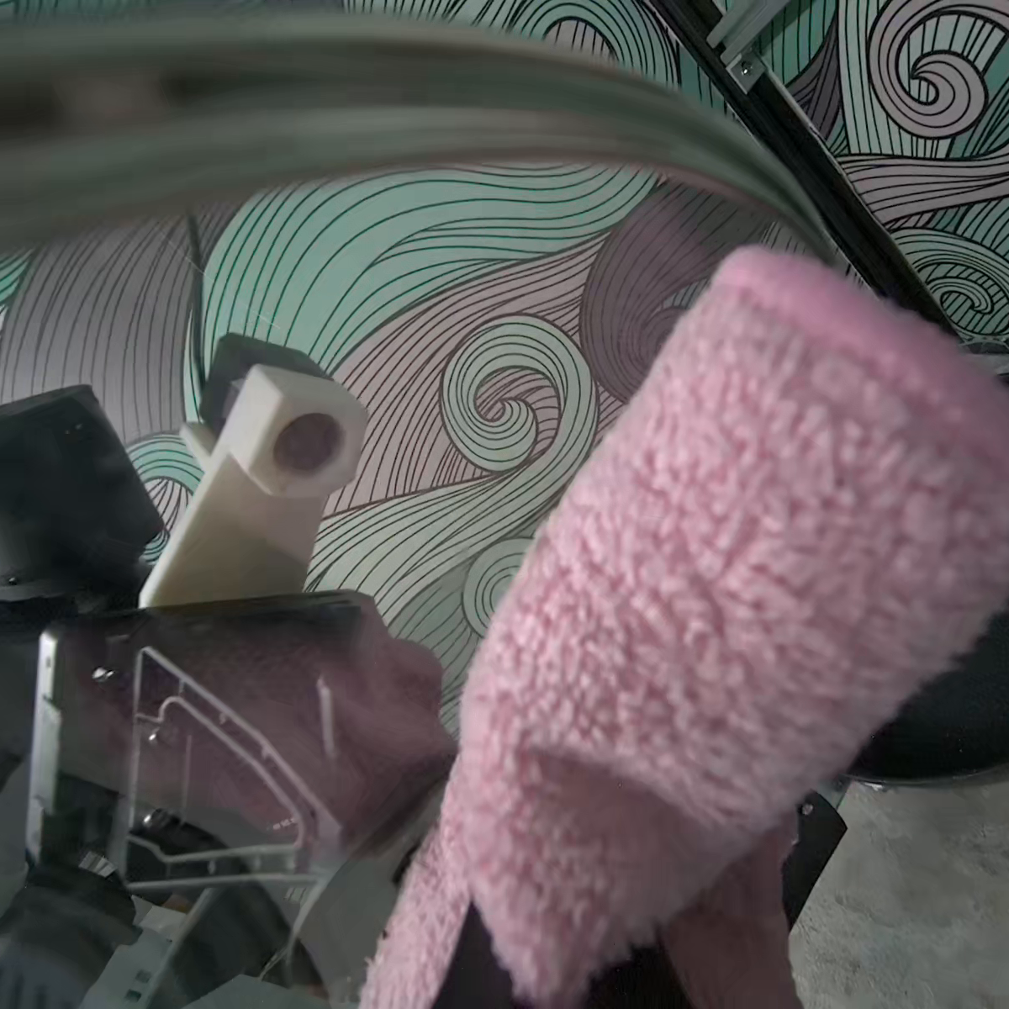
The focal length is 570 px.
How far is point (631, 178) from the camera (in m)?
0.58
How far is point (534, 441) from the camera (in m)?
0.64
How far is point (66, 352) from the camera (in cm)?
55.1
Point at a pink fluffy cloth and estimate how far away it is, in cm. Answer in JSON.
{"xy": [790, 541], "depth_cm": 5.6}
